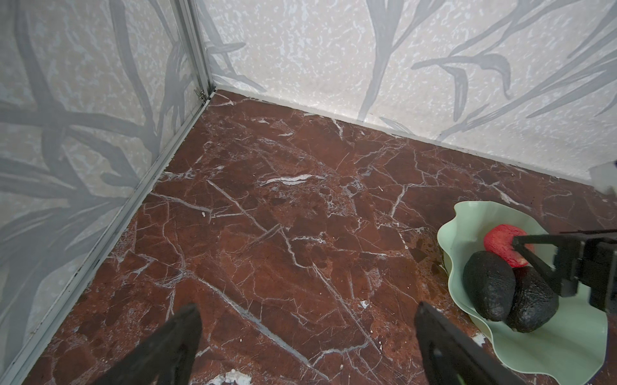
Laying a cloth over one half of the frame, left or right, which half leaves the dark avocado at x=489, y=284 covered?
Right

A hand reaching in from which edge of the photo is less likely to knock the small red fruit at x=498, y=239, left or right?
Left

